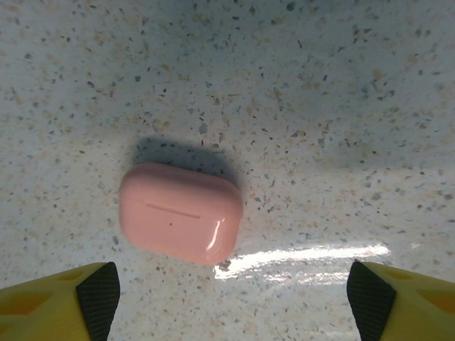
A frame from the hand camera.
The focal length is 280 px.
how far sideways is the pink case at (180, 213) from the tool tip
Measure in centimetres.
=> Maybe 2.3 cm to the left.
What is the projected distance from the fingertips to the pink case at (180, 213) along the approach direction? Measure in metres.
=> Around 0.034 m to go.
